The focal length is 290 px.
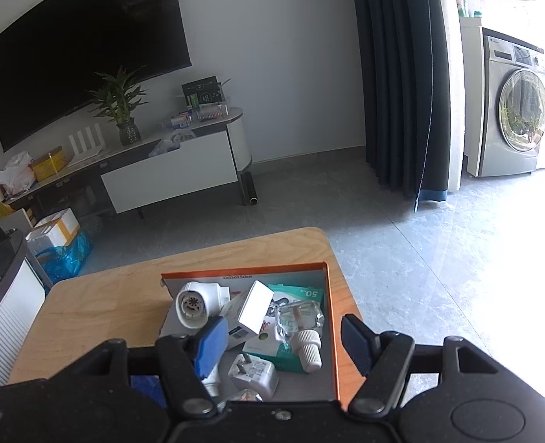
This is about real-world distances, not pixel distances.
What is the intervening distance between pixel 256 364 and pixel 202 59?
4.953 ft

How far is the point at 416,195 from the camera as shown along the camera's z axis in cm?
108.3

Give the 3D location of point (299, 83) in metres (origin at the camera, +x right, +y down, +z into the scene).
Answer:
(0.140, -0.758, 1.476)

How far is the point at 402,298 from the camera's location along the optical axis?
789 mm

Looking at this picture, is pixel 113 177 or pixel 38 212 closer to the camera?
pixel 113 177

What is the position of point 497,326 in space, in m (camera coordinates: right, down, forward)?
(0.643, 0.282, 0.614)

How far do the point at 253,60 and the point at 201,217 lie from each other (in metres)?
0.866

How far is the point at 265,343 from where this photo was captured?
10.90 inches

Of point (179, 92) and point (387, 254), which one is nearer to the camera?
point (387, 254)

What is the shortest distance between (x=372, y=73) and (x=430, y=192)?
638 millimetres

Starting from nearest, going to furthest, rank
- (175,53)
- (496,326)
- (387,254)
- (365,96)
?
(496,326), (387,254), (175,53), (365,96)

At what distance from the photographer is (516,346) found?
0.542 metres

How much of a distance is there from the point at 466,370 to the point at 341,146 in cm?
174.2

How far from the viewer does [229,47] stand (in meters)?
1.325

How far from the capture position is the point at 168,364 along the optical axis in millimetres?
70

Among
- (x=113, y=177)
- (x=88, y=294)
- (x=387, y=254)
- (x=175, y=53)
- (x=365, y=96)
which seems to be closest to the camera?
(x=88, y=294)

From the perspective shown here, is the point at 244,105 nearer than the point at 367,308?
No

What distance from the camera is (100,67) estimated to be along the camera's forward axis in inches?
46.59

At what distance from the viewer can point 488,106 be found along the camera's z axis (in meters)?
1.100

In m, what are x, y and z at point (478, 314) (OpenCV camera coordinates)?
(0.601, 0.257, 0.669)

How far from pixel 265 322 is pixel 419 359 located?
23.7cm

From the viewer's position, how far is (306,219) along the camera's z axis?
124.7 cm

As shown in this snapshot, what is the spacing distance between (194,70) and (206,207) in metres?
0.743
